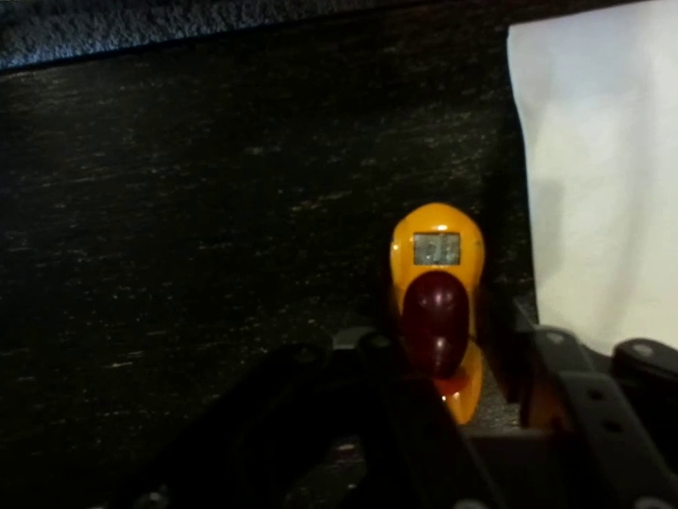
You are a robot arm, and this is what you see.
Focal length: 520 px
### how far apart the dark table at (172, 212) and the spot at pixel (567, 424)
(in centimeters)
approx. 14.1 centimetres

### What is the depth value of the dark table at (172, 212)? (in centimeters)
approx. 18.2 centimetres

### What's the range from the camera to the spot at pixel (419, 66)? (in centimeters)
approx. 17.0 centimetres

### Quick check: how far is the spot at pixel (419, 66) from the spot at pixel (647, 114)? (in centimeters)
approx. 7.5 centimetres

### closer to camera: the spot at pixel (647, 114) or the spot at pixel (88, 365)?
the spot at pixel (647, 114)

### Along the camera's depth axis, how much farther is the spot at pixel (653, 92) than the spot at pixel (567, 424)? (in centimeters)
approx. 7.4 centimetres

### Does the gap between the lens and the spot at pixel (134, 227) exceed 40 centimetres?
no

